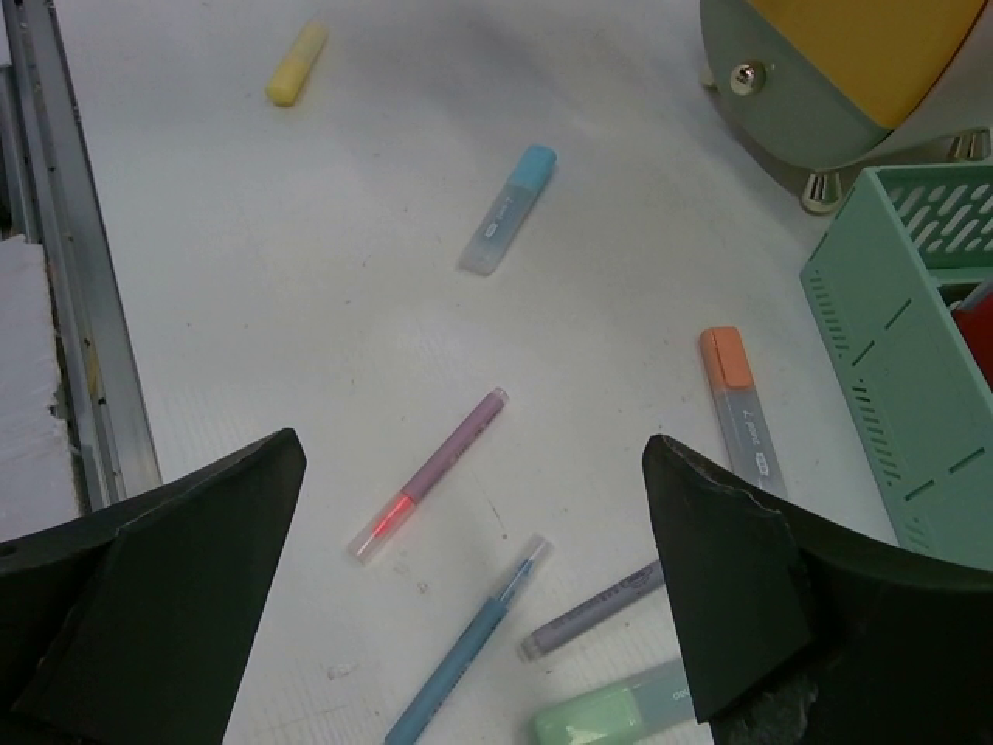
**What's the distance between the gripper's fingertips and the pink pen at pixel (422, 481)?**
18.0 cm

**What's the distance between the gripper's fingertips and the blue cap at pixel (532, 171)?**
32.8 cm

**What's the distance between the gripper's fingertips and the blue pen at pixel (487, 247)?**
28.8 cm

